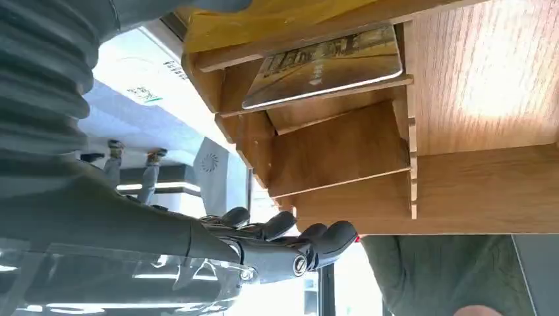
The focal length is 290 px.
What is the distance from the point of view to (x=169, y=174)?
128.70 inches

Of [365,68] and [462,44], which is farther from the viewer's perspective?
[462,44]

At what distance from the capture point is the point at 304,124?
0.715 ft

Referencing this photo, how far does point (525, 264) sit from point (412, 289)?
0.573 metres

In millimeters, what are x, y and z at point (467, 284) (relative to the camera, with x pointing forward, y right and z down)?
(675, 447, 298)

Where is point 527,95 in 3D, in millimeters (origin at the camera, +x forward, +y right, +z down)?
(170, 150, -39)

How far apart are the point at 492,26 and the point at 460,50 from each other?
0.055 ft

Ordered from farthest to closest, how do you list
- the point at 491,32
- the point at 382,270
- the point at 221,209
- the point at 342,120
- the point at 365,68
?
the point at 221,209 > the point at 382,270 > the point at 342,120 > the point at 491,32 > the point at 365,68

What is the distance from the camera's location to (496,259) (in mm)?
664

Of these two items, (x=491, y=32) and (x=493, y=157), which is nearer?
(x=491, y=32)

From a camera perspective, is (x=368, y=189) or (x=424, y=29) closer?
(x=424, y=29)

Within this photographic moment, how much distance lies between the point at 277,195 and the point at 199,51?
0.111 metres

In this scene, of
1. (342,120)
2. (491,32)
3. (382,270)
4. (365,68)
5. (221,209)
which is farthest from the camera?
(221,209)

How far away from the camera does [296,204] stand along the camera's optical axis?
25.5cm

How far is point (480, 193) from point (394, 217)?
6.1 cm

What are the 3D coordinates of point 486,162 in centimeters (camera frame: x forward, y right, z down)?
(20.6, 15.1, 0.2)

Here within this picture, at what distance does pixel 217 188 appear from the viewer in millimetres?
1332

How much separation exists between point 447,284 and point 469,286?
4.4 centimetres

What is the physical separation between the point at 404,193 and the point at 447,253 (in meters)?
0.619

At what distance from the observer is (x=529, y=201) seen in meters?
0.189

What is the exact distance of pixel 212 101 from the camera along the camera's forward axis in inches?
6.18

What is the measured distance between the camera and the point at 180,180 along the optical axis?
323.9 cm

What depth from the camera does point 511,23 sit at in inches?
5.56
